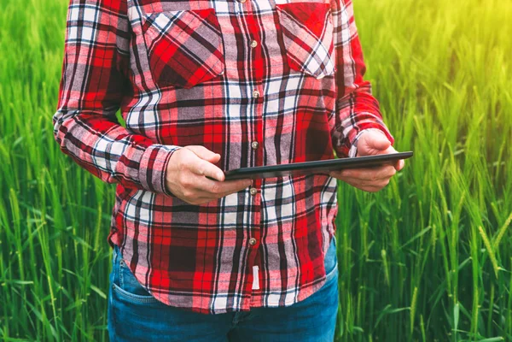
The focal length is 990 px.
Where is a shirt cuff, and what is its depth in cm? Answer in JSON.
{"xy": [155, 168], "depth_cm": 139.0}
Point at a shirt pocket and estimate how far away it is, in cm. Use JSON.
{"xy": [183, 47], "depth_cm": 144.3}
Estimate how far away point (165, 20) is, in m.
1.423
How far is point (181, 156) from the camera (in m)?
1.350
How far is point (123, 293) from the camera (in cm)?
150.2
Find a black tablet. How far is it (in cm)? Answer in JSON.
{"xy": [317, 167], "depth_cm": 132.3}
